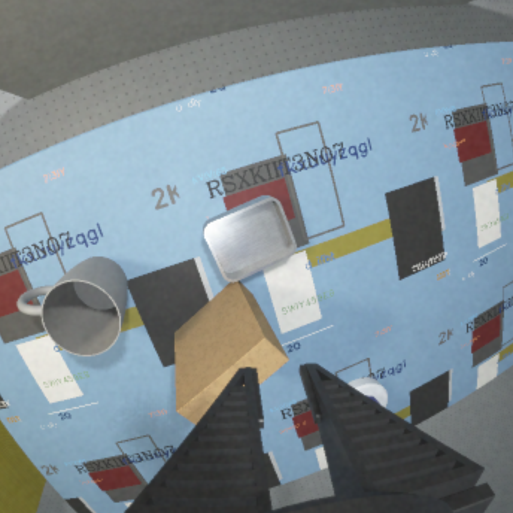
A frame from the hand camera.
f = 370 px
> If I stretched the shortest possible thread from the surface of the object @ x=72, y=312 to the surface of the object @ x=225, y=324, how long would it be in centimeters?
about 6.7 cm
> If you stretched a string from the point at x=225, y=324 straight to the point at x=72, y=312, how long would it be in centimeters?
about 16.8 cm
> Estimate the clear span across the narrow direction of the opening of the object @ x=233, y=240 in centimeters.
about 6.3 cm
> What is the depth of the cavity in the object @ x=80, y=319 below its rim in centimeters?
about 9.5 cm
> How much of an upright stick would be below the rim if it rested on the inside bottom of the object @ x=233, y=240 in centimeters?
about 2.2 cm
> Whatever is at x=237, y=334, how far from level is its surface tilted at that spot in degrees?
about 90°
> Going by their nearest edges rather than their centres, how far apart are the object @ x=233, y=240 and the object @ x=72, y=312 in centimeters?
about 9.6 cm
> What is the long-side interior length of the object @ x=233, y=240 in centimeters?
about 8.0 cm
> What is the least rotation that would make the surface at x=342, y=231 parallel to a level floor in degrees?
about 0°
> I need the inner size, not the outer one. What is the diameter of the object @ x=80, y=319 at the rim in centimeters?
about 7.3 cm
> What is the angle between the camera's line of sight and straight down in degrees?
about 20°
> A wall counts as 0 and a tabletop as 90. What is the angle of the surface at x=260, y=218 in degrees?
about 90°
